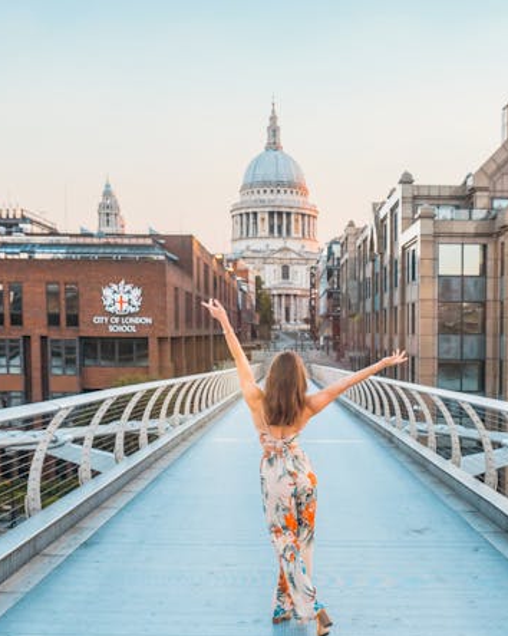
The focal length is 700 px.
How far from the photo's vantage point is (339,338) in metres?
69.4

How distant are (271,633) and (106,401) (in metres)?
4.18

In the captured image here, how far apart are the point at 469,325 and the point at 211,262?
34.1m

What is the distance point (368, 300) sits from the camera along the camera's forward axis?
47.0 m

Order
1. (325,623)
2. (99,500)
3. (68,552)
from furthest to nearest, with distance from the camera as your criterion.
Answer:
(99,500)
(68,552)
(325,623)

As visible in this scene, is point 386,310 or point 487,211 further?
point 386,310

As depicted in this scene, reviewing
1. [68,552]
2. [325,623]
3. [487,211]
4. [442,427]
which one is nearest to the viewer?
[325,623]

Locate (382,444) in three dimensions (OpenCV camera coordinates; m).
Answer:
(2.17, 2.14, 11.75)

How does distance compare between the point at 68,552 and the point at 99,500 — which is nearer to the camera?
the point at 68,552

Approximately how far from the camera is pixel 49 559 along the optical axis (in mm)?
5154

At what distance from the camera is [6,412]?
5013mm

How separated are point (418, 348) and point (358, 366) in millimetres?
18737

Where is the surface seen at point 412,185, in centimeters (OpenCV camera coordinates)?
(774, -641, 3468)

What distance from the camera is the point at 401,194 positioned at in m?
34.7

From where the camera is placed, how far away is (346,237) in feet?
196

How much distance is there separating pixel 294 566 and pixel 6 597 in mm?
1899

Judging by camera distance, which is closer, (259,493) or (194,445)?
(259,493)

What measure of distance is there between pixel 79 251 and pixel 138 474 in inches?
1569

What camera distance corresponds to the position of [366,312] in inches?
1882

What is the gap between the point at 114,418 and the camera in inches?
1002

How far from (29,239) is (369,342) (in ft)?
82.8

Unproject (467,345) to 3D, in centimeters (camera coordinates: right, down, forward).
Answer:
(917, 117, 3006)

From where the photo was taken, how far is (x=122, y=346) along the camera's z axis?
1686 inches
